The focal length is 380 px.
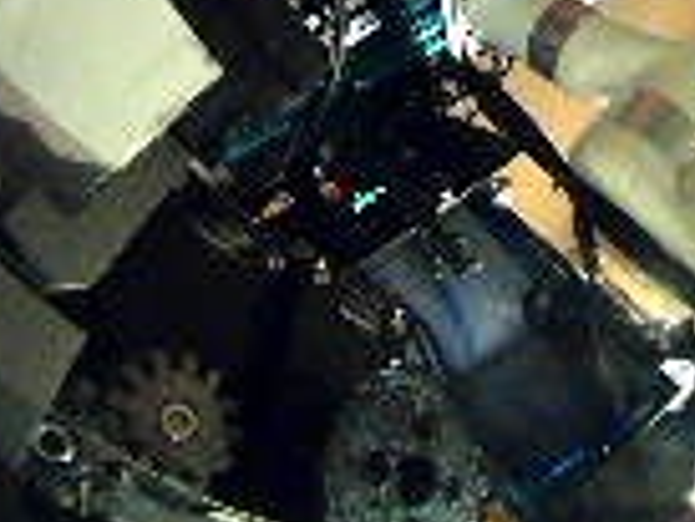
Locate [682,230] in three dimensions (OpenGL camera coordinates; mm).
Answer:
(232, -12, -235)

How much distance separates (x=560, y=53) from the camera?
292mm

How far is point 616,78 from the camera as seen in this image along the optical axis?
0.264 meters

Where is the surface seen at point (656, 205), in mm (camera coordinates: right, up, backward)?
(221, 12, -244)

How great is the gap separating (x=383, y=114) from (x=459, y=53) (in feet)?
0.435

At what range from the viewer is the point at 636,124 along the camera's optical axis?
0.786ft

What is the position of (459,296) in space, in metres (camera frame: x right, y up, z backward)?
(0.213, -0.080, -0.818)

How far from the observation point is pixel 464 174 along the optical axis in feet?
1.400

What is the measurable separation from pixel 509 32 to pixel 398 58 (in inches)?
5.67

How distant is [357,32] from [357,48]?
2.1 centimetres

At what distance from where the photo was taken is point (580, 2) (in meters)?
0.275

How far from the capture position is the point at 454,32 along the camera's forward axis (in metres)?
0.407

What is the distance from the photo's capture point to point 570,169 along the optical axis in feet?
0.982

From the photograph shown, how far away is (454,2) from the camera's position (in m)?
0.365

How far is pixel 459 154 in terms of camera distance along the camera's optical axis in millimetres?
459
